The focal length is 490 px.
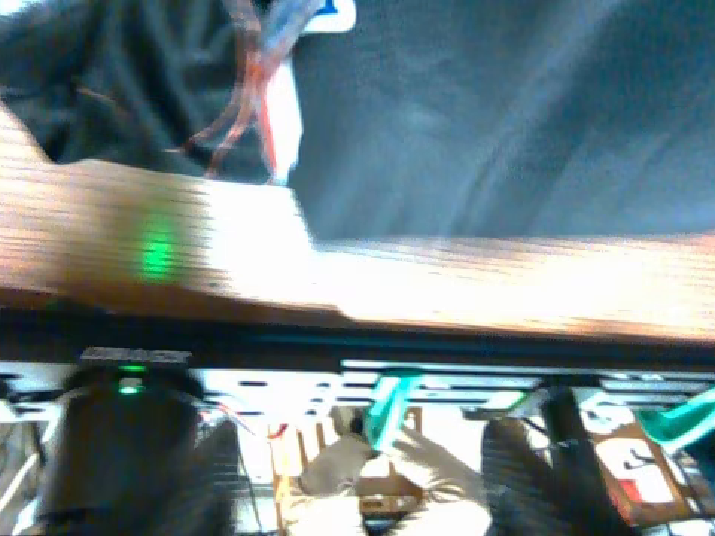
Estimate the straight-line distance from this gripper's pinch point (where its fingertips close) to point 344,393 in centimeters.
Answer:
18.4

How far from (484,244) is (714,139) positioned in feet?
0.303

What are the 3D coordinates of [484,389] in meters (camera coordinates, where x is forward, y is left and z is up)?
(0.298, -0.079, -0.075)

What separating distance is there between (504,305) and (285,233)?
128 mm

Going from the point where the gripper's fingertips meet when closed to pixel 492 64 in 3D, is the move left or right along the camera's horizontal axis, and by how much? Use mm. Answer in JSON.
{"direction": "right", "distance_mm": 41}

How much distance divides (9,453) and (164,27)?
207mm

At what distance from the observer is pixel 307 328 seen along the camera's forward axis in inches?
10.08

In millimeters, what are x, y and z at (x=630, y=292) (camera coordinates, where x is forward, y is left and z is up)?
(257, -147, -13)

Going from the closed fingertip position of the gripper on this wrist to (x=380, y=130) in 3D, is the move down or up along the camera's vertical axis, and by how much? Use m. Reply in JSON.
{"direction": "up", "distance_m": 0.080}

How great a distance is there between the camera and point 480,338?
0.280 m

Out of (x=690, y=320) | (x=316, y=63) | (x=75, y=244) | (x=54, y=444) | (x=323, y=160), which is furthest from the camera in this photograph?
(x=690, y=320)

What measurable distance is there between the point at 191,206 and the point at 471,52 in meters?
0.111

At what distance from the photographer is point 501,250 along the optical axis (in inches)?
8.63

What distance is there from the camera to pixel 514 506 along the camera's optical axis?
0.255 feet

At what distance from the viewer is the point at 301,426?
24.5cm

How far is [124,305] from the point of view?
22.9cm

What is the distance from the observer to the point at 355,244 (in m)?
0.208

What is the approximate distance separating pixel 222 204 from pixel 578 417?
0.250m

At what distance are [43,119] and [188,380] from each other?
0.132 meters

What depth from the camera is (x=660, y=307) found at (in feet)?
0.896

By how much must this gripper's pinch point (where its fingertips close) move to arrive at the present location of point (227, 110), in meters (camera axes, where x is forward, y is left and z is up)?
(0.053, 0.039, 0.082)

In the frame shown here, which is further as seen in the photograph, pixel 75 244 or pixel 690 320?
pixel 690 320

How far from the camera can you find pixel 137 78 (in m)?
0.135

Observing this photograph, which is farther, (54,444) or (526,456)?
(54,444)

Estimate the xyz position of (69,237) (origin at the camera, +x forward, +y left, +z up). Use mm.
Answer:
(189, 113, 12)

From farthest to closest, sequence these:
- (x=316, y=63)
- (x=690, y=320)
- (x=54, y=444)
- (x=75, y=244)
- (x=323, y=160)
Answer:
(x=690, y=320) → (x=54, y=444) → (x=75, y=244) → (x=323, y=160) → (x=316, y=63)

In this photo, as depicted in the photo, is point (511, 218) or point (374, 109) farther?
point (511, 218)
